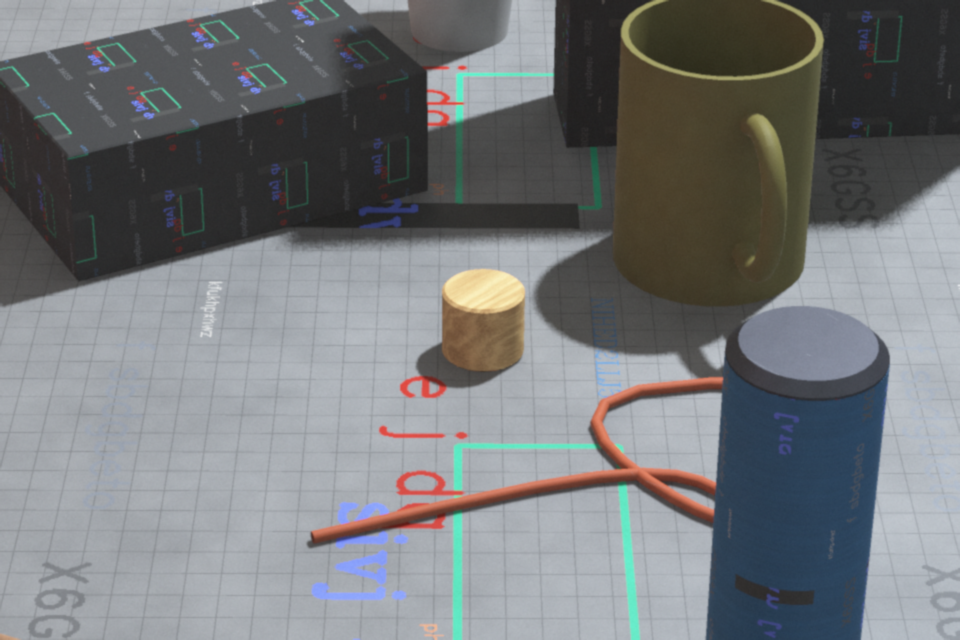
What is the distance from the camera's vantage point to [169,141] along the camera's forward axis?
1133 mm

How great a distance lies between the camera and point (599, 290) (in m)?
1.14

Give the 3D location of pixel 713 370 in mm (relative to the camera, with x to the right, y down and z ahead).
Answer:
(95, 21, 1089)

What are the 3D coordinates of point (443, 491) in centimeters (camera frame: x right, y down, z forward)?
(-1.4, 6.5, 101.6)

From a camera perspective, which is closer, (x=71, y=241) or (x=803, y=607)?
(x=803, y=607)

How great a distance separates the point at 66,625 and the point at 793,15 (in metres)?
0.41

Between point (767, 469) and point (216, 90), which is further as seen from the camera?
point (216, 90)

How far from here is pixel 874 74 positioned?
4.081ft

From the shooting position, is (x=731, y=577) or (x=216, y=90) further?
(x=216, y=90)

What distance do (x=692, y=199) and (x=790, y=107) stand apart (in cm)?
5.6

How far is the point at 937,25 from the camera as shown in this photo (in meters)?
1.23

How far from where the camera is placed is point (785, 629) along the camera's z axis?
88.6cm

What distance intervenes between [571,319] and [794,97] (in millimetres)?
132

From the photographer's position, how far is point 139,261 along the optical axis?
1155 millimetres

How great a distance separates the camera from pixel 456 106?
128.6 cm

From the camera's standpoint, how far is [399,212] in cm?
119.8
